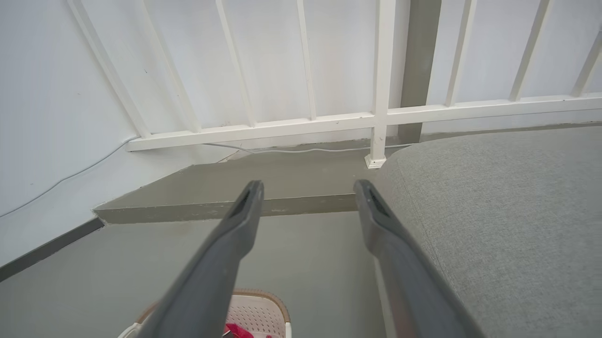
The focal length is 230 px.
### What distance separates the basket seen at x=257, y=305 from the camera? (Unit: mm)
415

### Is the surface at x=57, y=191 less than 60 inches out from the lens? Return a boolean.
true

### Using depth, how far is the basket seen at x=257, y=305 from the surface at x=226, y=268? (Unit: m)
0.413

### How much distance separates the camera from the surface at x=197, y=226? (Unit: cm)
76.7

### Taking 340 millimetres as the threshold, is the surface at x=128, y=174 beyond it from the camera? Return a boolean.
true

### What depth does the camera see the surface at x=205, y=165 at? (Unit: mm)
955

